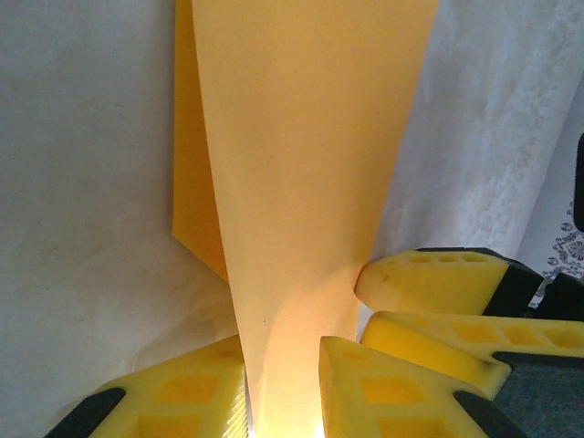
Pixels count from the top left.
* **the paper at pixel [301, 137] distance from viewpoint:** 10 centimetres.
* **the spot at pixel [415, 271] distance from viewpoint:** 15 centimetres.
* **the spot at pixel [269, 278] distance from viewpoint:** 11 centimetres.
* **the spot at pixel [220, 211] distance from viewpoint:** 9 centimetres.
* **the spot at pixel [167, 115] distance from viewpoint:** 7 centimetres.
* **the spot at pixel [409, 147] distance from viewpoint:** 15 centimetres.
